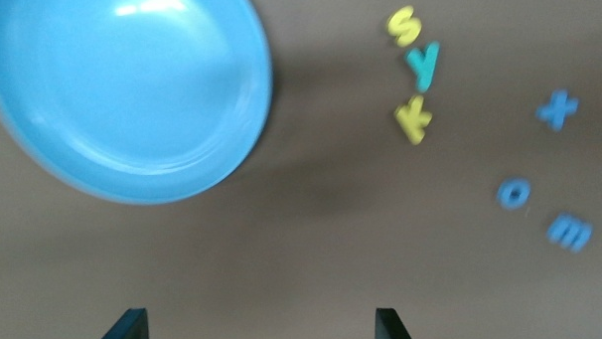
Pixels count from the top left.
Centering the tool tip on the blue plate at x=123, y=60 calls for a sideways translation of 11.1 centimetres left.
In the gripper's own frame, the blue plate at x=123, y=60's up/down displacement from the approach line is 13.4 centimetres up.
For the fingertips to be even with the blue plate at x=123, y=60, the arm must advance 13.1 centimetres.
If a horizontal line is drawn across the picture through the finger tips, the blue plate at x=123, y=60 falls above it.
